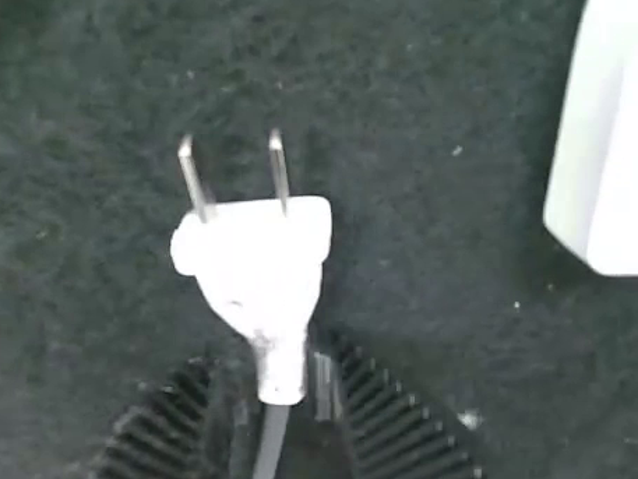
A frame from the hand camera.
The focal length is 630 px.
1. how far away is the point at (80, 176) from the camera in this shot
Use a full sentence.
From the look of it, the point at (80, 176) is 0.102 m from the camera.
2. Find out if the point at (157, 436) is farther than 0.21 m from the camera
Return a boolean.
False
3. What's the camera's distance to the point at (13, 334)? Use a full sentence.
Seen from the camera, the point at (13, 334) lies at a depth of 0.113 m.
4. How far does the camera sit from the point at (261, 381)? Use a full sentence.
Relative to the camera, the point at (261, 381) sits at a depth of 0.116 m.
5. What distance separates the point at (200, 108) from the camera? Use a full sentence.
From the look of it, the point at (200, 108) is 0.099 m from the camera.
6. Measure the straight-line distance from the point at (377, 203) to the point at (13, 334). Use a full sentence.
The actual distance between the point at (377, 203) and the point at (13, 334) is close to 0.068 m.
